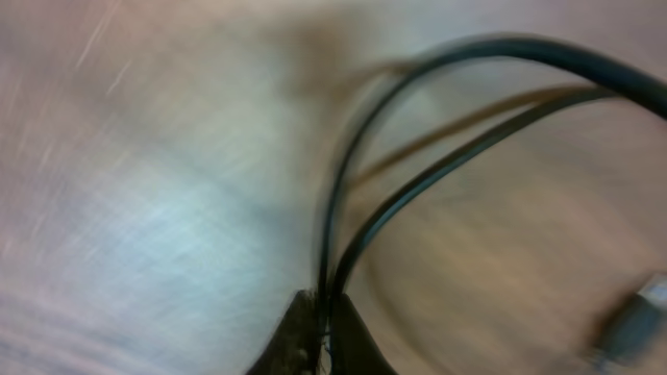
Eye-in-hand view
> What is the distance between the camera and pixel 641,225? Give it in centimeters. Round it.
Approximately 14 centimeters.
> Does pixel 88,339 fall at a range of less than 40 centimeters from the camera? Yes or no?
Yes.
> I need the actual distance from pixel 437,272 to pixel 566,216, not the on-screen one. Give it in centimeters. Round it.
Approximately 6 centimeters.
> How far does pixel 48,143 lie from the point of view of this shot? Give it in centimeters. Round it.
Approximately 13 centimeters.
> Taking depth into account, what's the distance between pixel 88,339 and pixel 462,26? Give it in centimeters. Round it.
Approximately 20 centimeters.
